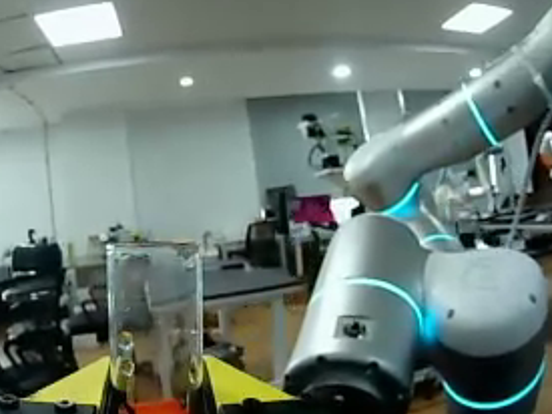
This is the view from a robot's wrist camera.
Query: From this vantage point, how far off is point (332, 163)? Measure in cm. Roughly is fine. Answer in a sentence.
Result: The estimated depth of point (332, 163) from the camera is 243 centimeters.
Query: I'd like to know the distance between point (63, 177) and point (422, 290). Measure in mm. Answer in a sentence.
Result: Measured in 3D, the distance from point (63, 177) to point (422, 290) is 4969 millimeters.
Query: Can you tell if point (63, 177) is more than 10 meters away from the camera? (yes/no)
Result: No.
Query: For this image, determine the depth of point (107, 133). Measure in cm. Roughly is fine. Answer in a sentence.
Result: The estimated depth of point (107, 133) from the camera is 475 centimeters.
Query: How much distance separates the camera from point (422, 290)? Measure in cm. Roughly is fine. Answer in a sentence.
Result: Point (422, 290) sits 33 centimeters from the camera.
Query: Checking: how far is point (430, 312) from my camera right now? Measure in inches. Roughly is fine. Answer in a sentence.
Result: The distance between the lens and point (430, 312) is 13 inches.
